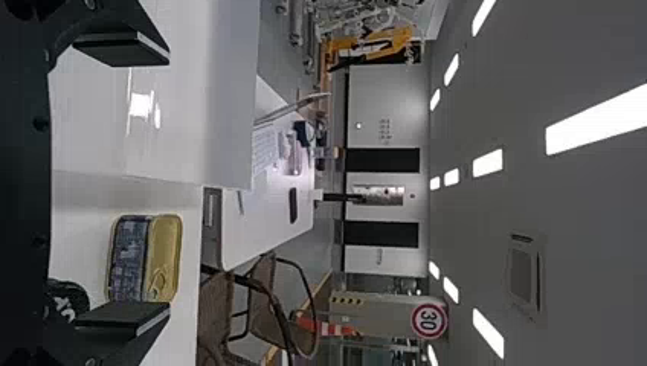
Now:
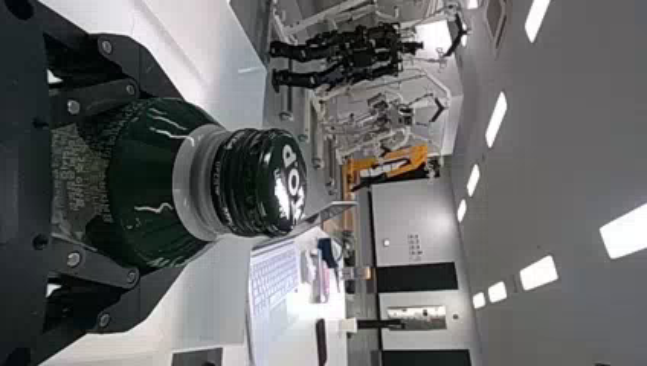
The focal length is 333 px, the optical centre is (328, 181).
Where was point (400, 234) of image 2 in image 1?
[373, 118]
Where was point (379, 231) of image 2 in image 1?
[352, 114]
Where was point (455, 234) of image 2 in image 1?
[425, 121]
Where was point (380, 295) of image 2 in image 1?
[348, 173]
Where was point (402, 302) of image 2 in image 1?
[366, 181]
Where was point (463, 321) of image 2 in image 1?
[418, 199]
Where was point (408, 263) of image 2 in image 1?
[376, 146]
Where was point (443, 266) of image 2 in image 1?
[409, 151]
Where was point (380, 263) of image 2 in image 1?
[350, 144]
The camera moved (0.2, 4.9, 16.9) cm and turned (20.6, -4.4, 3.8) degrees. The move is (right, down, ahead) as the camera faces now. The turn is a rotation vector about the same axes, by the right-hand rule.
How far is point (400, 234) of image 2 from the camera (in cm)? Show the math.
Same point in image 1: (373, 118)
Lens distortion: small
Corrected for the turn = (373, 118) rotated by (-20.6, 4.4, -3.8) degrees = (399, 235)
Parallax in x = 399 - 400 = -1 px, too small to triangulate
Depth by eye ≈ 764.9 cm
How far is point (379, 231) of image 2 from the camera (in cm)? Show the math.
Same point in image 1: (352, 114)
Lens distortion: small
Corrected for the turn = (352, 114) rotated by (-20.6, 4.4, -3.8) degrees = (377, 233)
Parallax in x = 377 - 379 = -2 px, too small to triangulate
Depth by eye ≈ 771.7 cm
